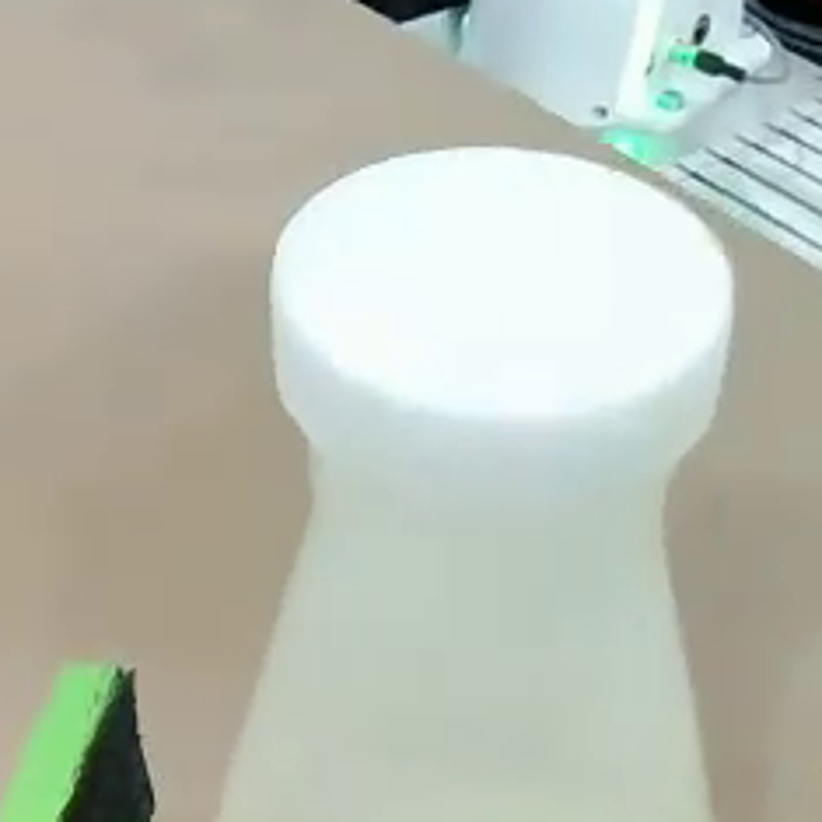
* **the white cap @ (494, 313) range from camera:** 13 cm
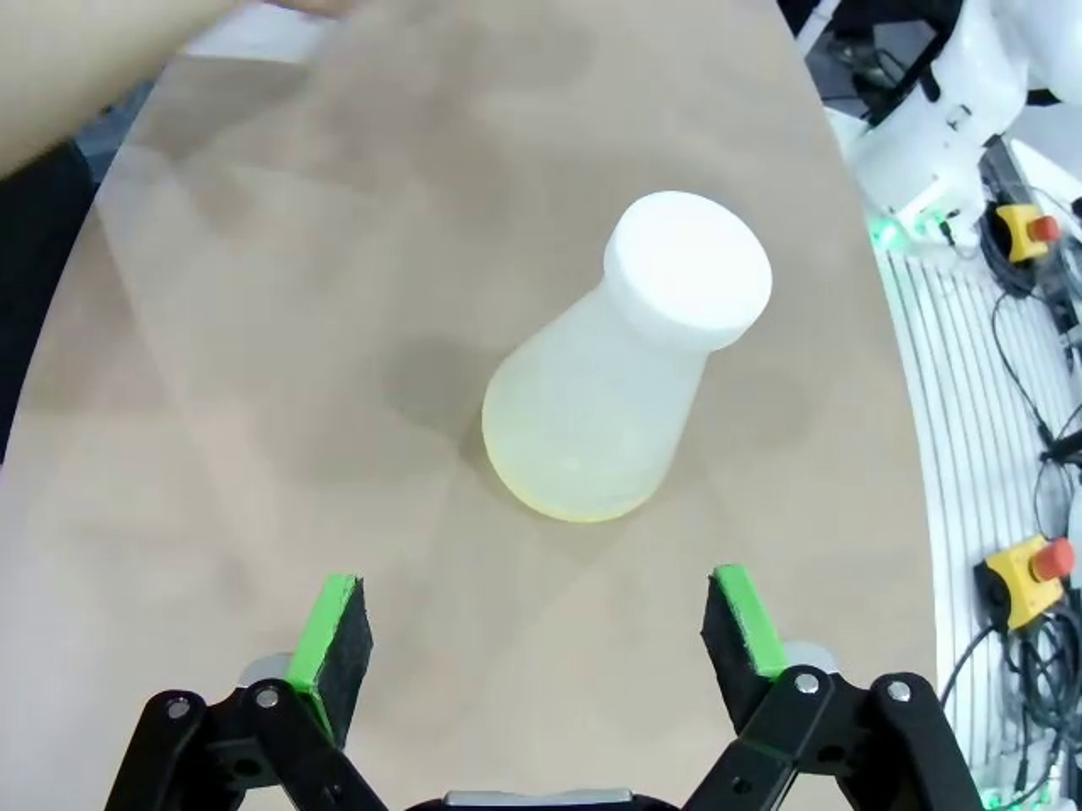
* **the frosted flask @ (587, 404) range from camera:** 23 cm
